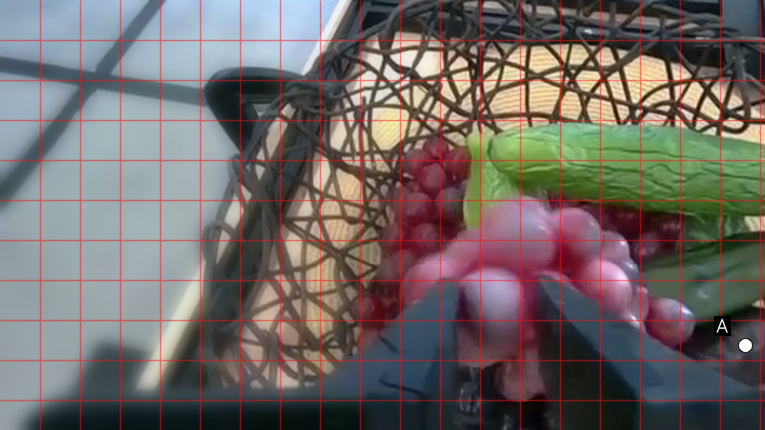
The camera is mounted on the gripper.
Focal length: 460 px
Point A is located 16.0 centimetres from the end effector's fingertips.
